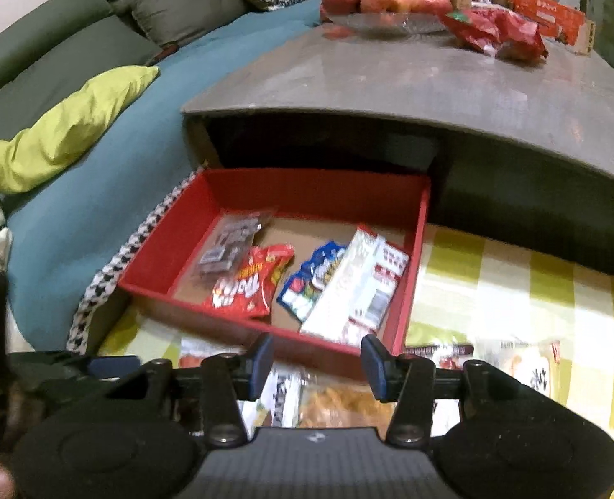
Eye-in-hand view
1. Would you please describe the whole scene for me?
A black gripper reaches toward an open red box holding several packets, with more packets lying on a checked cloth in front of it. Behind the box is a grey table with a few items on top, and to the left is a teal sofa with dark and yellow-green cushions.
2. In this image, which is closer: the teal sofa at pixel (103, 166) or the red box at pixel (246, 325)? Return JSON.
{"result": "red box"}
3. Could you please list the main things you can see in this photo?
Sofa, cushions, table, open box, snack packets, checked cloth, black gripper.
4. The point at pixel (354, 295): less than 0.2 m from camera? Return JSON.
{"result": false}
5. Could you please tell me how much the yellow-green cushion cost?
I'm sorry, but I can't tell its price from the photo.
6. distance camera the blue packet at pixel (313, 275)
(in meters) Round it. Return JSON.
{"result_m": 0.31}
